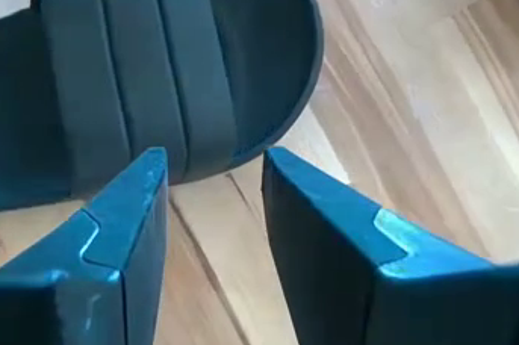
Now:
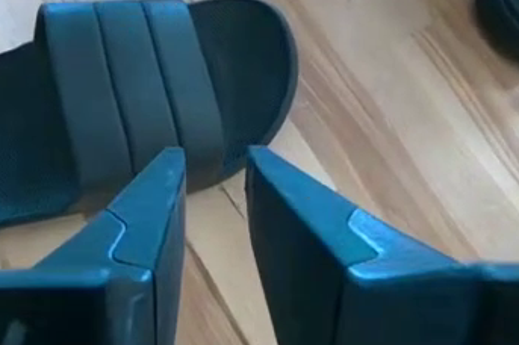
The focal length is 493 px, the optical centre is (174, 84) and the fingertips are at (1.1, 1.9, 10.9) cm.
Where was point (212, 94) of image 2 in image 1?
[225, 77]
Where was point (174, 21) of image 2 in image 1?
out of view
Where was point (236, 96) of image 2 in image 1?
[252, 79]
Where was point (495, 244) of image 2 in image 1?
[511, 246]
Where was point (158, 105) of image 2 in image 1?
[163, 91]
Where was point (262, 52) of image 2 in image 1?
[284, 32]
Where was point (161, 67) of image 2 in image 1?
[169, 48]
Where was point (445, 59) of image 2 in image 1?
[485, 44]
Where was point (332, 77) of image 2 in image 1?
[357, 59]
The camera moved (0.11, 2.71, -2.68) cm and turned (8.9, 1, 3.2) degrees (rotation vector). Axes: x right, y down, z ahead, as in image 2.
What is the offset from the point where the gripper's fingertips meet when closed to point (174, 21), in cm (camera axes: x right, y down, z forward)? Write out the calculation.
In image 1: out of view, so can't triangulate
Depth ≈ 24.7 cm
Right of the camera = (x − centre x) × depth / focal length = (174 − 174) × 24.7 / 493 = 0.0 cm
Down from the camera = (y − centre y) × depth / focal length = (21 − 84) × 24.7 / 493 = -3.2 cm
Offset = (right, down, depth) − fingertips = (0.0, -3.2, 24.7) − (1.1, 1.9, 10.9) = (-1.1, -5.1, 13.8) cm
Between the fingers? no
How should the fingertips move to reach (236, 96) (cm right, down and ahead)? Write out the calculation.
In image 1: (252, 79)
Lens distortion: small
Corrected for the turn = (252, 79) rotated by (-8.9, -1, -3.2) degrees = (246, 152)
Shift in y = 152 − 96 = 56 px
Pixels from centre = 152 − 84 = 68 px
Depth = (focal length × move down − pixels from centre × move ahead) / shift = (493 × 2.71 − 68 × (-2.68)) / 56 = (1336.03 − (-182.24)) / 56 = 1518.27 / 56 = 27.1 cm
Right of the camera = (x − centre x) × depth / focal length = (236 − 174) × 27.1 / 493 = 3.4 cm
Down from the camera = (y − centre y) × depth / focal length = (96 − 84) × 27.1 / 493 = 0.7 cm
Offset = (right, down, depth) − fingertips = (3.4, 0.7, 27.1) − (1.1, 1.9, 10.9) = (2.3, -1.2, 16.2) cm
Between the fingers? no
